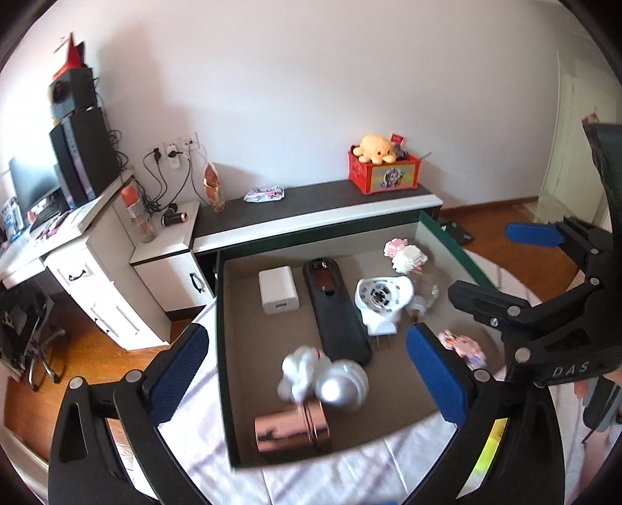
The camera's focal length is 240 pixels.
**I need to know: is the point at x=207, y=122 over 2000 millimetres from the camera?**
No

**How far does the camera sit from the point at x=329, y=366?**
174 millimetres

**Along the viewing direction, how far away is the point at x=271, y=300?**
256 millimetres

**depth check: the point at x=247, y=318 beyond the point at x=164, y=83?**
No

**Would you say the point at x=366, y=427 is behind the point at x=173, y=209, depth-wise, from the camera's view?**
No

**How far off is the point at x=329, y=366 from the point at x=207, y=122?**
1129 millimetres

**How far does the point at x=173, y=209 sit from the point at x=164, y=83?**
633 millimetres

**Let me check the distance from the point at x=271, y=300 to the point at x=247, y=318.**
38 millimetres

